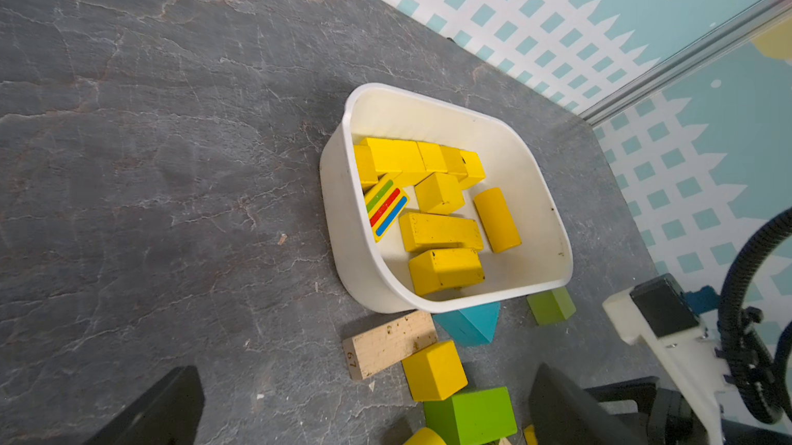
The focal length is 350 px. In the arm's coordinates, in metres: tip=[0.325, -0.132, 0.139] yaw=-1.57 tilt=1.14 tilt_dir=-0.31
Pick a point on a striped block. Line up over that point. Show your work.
Striped block: pixel (385, 208)
Spot straight below the gripper: (230, 408)
Gap right in the image: about 0.082 m
Gap up in the image: about 0.125 m
Image right, in the arm's axes = (cos(yaw), sin(yaw)) = (cos(-1.57), sin(-1.57)) = (0.001, -1.000)
Image up, in the arm's axes = (-sin(yaw), cos(yaw)) = (1.000, 0.001)
Move = gap right * image right + gap up * image up = 0.082 * (0.001, -1.000) + 0.125 * (1.000, 0.001) = (0.125, -0.082) m
Goal = tip + move = (0.325, -0.132) + (0.125, -0.082) = (0.450, -0.214) m
Distance to move = sqrt(0.125^2 + (-0.082)^2) = 0.149 m
Lined up before the move (within 0.02 m)? 0.149 >= 0.02, so no
